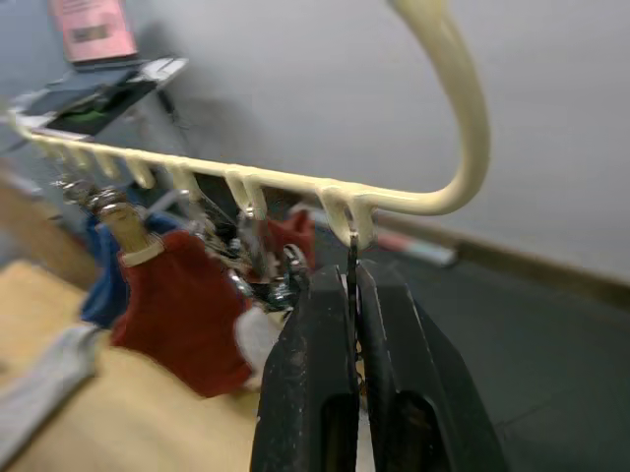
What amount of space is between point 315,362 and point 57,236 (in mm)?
560

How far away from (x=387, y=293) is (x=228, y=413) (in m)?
0.32

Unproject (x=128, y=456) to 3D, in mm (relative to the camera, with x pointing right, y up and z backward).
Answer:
(-166, -198, -337)

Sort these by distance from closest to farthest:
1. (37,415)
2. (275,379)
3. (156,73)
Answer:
(275,379), (37,415), (156,73)

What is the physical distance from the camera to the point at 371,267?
0.09m

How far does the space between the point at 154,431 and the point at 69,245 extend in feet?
1.00

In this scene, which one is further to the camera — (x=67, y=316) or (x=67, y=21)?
(x=67, y=21)

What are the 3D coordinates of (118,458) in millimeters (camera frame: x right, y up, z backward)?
(-175, -200, -337)

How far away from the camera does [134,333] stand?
24.8cm

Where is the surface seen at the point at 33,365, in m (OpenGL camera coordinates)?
(-0.307, -0.144, -0.414)

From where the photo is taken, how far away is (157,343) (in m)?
0.26

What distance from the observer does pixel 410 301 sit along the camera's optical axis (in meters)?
0.08

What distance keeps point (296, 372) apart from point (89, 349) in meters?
0.43

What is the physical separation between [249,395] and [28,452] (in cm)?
21.9

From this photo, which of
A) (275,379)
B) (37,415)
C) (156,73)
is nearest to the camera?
(275,379)

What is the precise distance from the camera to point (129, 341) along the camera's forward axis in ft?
0.81

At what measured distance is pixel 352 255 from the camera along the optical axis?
3.80 inches

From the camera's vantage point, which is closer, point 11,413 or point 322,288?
point 322,288

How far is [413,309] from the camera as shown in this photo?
75 millimetres

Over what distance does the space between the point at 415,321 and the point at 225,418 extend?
1.069 feet

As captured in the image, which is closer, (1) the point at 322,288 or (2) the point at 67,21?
(1) the point at 322,288

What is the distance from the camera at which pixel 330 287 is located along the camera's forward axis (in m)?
0.08

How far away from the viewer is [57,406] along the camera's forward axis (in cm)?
38.7
